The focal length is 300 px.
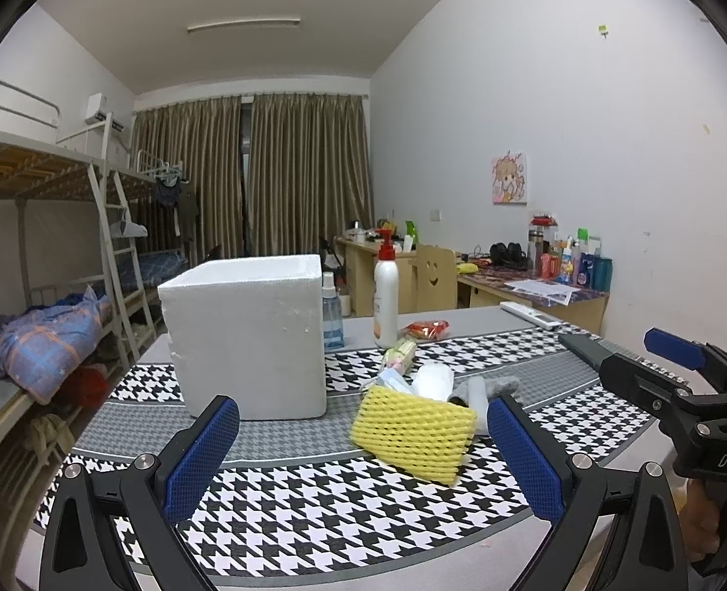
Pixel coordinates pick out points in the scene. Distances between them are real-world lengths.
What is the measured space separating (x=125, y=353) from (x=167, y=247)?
2186mm

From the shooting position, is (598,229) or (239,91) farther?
(239,91)

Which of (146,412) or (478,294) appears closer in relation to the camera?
(146,412)

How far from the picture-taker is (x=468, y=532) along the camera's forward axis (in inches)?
6.48

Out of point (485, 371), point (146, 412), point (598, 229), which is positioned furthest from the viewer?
point (598, 229)

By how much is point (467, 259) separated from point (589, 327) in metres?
0.786

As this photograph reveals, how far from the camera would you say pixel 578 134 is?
1021 mm

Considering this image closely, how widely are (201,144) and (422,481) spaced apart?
424.1 cm

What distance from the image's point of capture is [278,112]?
336.1 cm

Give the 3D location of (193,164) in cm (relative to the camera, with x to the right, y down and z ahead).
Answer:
(-219.4, -172.1, 319.8)

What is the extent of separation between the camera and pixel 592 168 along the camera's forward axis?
3.285ft

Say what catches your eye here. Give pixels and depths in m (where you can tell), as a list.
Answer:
- yellow foam net (412, 433)
- white foam box (250, 336): 0.281 m

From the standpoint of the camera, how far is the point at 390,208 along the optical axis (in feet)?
11.266

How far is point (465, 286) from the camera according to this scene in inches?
50.88

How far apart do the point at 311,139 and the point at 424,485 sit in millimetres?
4115

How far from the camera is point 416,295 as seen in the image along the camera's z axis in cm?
161.1

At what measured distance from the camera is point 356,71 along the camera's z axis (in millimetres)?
3369

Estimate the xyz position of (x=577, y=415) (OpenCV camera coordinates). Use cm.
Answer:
(27.1, 14.8, 28.6)
